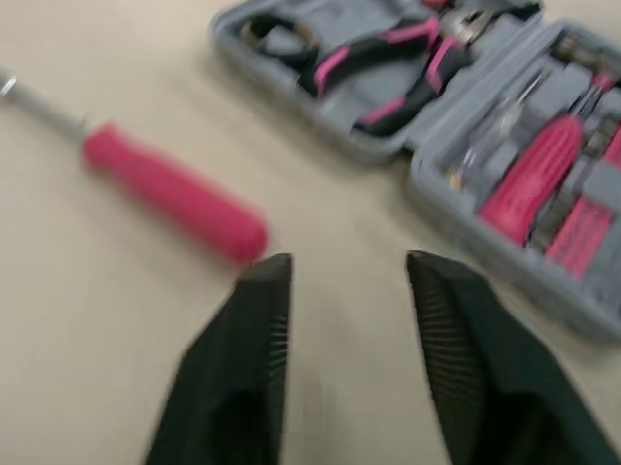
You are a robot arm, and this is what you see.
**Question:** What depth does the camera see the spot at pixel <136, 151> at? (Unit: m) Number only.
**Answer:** 0.169

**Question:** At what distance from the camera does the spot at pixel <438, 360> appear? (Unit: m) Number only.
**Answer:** 0.078

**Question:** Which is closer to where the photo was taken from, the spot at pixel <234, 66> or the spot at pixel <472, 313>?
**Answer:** spot at pixel <472, 313>

